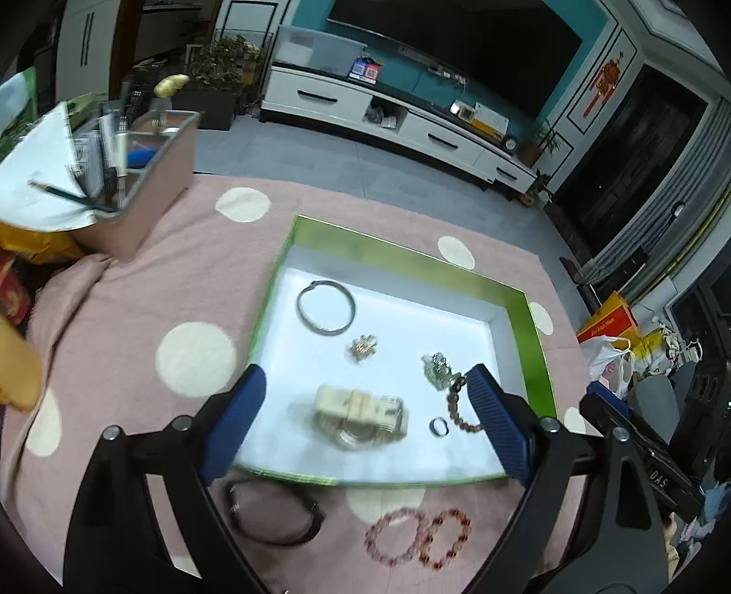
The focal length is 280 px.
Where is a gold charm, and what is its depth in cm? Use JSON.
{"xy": [364, 348], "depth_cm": 25.0}
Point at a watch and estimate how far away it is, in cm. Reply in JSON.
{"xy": [361, 414], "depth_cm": 16.9}
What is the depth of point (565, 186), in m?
2.18
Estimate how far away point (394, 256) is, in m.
0.27
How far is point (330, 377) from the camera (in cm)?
23.6
